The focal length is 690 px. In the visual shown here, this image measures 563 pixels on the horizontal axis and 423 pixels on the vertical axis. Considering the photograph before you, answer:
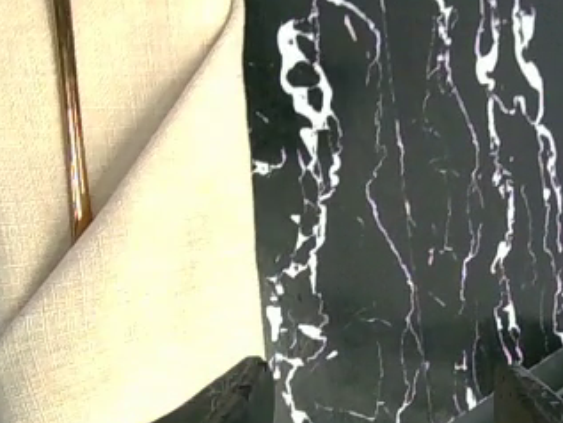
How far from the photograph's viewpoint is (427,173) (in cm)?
33.8

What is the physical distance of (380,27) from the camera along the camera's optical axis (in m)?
0.319

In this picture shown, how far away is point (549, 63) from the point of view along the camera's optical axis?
409 mm

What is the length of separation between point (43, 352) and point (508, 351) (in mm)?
270

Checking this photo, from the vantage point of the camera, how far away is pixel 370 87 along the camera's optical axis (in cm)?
31.5

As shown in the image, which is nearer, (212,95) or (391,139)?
(212,95)

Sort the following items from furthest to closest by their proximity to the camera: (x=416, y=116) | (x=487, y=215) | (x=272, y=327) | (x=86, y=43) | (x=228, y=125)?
1. (x=487, y=215)
2. (x=416, y=116)
3. (x=272, y=327)
4. (x=228, y=125)
5. (x=86, y=43)

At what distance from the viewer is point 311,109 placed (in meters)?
0.293

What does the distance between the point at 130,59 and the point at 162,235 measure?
54mm

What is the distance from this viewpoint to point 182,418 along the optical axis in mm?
106

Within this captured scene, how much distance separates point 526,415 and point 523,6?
13.01 inches

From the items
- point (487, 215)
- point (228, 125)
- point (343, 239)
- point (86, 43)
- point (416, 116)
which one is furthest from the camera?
point (487, 215)

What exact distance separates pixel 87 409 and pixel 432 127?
210 mm

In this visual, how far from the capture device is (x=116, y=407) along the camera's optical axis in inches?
8.57

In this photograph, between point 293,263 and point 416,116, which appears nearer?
point 293,263

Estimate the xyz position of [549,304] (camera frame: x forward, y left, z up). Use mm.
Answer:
(412, -168, -57)

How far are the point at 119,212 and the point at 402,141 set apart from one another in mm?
158

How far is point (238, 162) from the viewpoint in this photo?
9.56 inches

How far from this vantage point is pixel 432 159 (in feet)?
1.120

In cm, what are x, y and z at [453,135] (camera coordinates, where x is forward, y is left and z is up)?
(35.1, -8.8, 3.9)

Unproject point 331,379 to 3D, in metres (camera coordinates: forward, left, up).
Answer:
(0.299, -0.022, -0.073)

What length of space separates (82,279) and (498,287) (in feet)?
0.807

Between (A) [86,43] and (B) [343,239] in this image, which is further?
(B) [343,239]
